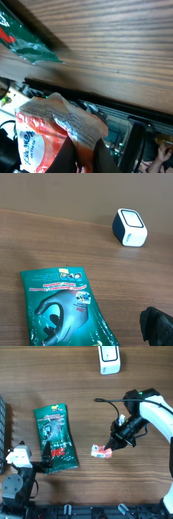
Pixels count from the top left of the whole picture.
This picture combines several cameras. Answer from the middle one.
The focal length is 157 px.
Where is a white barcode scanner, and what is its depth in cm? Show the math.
Location: (130, 227)
Opposite edges: (112, 227), (145, 227)
Apparent span = 145 - 112 = 33 px
Physical span: about 11.5 cm
Depth = focal length * physical span / apparent span = 157 * 11.5 / 33 = 54.7 cm
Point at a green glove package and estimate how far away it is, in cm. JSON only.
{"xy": [60, 305], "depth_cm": 26.8}
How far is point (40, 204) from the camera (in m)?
0.57
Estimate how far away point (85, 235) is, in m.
0.54
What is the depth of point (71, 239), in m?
0.49
